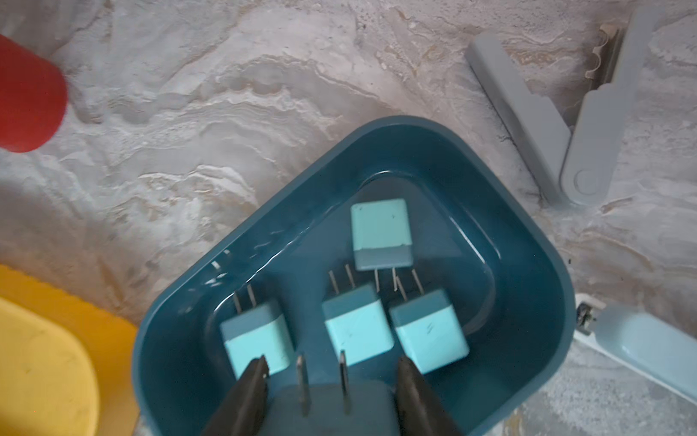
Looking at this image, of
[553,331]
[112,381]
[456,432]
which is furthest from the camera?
[112,381]

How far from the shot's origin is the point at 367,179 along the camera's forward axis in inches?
9.29

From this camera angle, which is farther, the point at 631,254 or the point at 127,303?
the point at 127,303

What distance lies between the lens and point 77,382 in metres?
0.239

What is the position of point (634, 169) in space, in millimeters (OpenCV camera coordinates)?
(213, -34, 223)

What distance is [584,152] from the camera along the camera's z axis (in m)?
0.200

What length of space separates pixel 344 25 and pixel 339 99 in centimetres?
6.5

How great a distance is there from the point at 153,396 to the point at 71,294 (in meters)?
0.153

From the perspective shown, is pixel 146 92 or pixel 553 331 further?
pixel 146 92

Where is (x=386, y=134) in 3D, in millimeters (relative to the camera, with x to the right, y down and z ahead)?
(24, -52, 192)

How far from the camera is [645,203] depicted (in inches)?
8.65

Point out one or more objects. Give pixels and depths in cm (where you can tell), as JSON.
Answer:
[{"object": "teal plug", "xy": [325, 422]}, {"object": "blue bin", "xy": [383, 125], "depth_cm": 18.4}]

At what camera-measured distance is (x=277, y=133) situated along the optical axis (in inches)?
9.93

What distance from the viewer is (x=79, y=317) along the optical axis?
0.204 metres

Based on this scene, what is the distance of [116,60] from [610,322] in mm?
443

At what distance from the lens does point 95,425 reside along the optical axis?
6.81 inches

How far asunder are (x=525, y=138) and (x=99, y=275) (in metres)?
0.369

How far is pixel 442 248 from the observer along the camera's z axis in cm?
22.8
